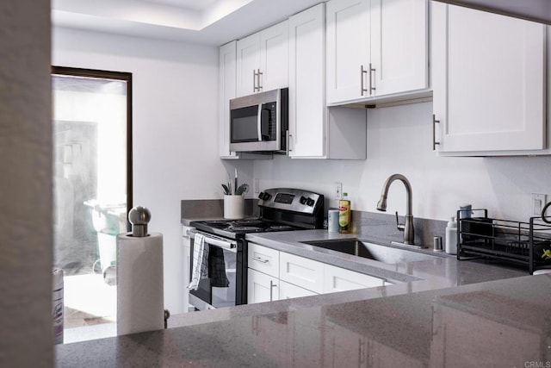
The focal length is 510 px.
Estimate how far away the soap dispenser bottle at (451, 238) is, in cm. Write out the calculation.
Opposite edges: (451, 217), (450, 254)
Real size ≈ 17.4 cm
Size in the image = √((451 − 450)² + (254 − 217)²) = 37 px
Depth = focal length × real size / size in the image = 510 × 17.4 / 37 = 239.8 cm
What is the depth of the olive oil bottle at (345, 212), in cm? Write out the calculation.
Opposite edges: (345, 192), (344, 233)
Real size ≈ 25.6 cm
Size in the image = √((345 − 344)² + (233 − 192)²) = 41 px
Depth = focal length × real size / size in the image = 510 × 25.6 / 41 = 318.4 cm
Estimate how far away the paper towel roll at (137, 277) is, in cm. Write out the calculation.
Opposite edges: (140, 237), (140, 332)
Real size ≈ 14.0 cm
Size in the image = 332 − 237 = 95 px
Depth = focal length × real size / size in the image = 510 × 14.0 / 95 = 75.2 cm
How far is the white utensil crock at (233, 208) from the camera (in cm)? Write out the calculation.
Opposite edges: (233, 194), (233, 219)
Real size ≈ 19.9 cm
Size in the image = 219 − 194 = 25 px
Depth = focal length × real size / size in the image = 510 × 19.9 / 25 = 406.0 cm
